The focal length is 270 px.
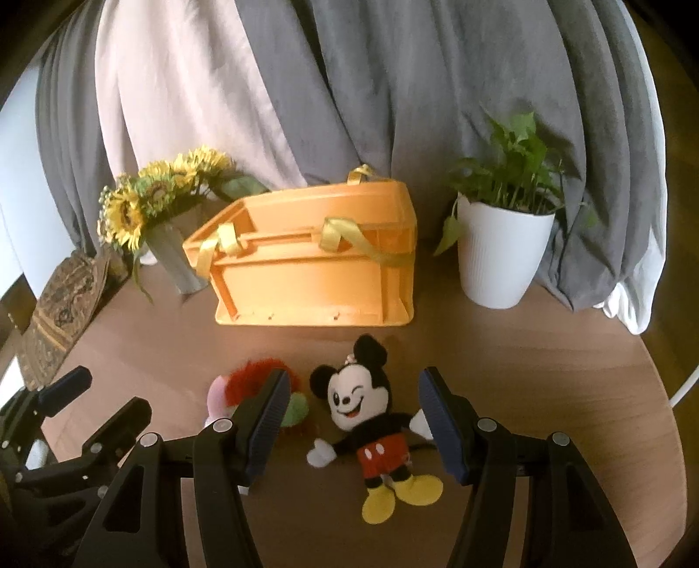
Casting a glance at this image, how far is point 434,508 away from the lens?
0.169 meters

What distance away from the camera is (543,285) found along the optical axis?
0.374 metres

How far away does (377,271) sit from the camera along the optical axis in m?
0.299

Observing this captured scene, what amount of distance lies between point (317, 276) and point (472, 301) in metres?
0.227

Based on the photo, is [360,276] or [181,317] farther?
[181,317]

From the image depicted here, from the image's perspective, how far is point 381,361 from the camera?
0.776 feet

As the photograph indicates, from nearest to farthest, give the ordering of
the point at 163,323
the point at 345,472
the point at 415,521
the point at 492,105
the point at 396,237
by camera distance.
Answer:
the point at 415,521 < the point at 345,472 < the point at 396,237 < the point at 492,105 < the point at 163,323

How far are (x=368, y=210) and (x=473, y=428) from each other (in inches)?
15.36

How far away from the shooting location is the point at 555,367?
257 millimetres

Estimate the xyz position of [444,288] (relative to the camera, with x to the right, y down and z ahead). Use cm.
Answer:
(14.0, -1.9, 39.9)

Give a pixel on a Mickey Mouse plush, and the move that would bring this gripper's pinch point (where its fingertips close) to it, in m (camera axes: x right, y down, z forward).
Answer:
(367, 419), offset (0.010, 0.062, 0.079)

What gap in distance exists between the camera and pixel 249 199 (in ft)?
1.387

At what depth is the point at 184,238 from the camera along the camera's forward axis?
385 mm

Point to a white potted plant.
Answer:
(502, 244)

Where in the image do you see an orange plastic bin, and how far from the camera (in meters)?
[315,271], 0.308 meters

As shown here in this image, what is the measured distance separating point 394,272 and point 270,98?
443 millimetres

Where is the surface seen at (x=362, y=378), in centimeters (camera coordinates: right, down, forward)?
(0.8, 6.6, 22.3)

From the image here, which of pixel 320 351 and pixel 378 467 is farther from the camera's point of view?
pixel 320 351

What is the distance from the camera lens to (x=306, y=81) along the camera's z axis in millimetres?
310

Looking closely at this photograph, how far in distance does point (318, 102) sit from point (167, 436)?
20.17 inches
